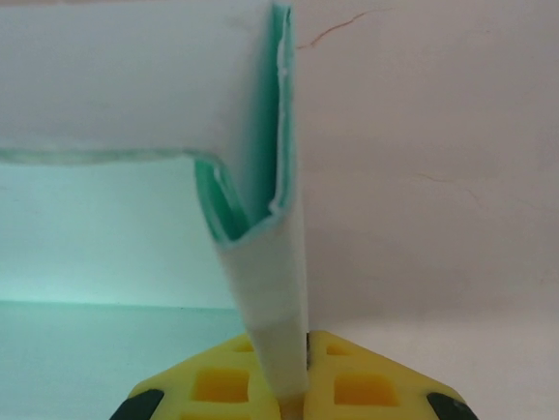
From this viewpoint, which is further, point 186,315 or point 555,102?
point 555,102

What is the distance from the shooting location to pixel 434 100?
138 millimetres

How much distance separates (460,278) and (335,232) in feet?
0.152

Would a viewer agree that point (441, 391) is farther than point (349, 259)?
No

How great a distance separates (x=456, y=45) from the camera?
0.140 meters

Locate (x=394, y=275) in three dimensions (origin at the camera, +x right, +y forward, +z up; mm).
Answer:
(40, 132, -23)

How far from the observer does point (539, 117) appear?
13.4cm

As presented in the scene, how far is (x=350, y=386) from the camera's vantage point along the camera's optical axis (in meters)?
0.071

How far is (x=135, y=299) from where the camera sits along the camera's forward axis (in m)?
0.116

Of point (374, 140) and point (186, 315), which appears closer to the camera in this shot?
point (186, 315)

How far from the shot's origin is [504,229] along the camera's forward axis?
0.429 ft

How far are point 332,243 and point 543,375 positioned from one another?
0.274 ft

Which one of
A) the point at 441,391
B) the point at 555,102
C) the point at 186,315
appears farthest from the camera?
the point at 555,102

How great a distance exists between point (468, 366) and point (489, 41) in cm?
11.8

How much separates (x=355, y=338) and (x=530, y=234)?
7.1cm

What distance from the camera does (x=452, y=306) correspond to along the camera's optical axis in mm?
129

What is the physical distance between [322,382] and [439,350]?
8.0 centimetres

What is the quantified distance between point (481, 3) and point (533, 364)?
0.132 meters

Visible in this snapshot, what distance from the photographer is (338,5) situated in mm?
146

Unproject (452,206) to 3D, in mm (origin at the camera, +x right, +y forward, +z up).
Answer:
(61, 133, 1)

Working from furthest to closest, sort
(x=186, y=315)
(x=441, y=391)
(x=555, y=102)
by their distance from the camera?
(x=555, y=102)
(x=186, y=315)
(x=441, y=391)

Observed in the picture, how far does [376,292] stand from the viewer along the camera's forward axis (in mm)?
132

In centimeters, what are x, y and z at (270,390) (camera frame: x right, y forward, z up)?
(-0.2, 6.3, -3.0)
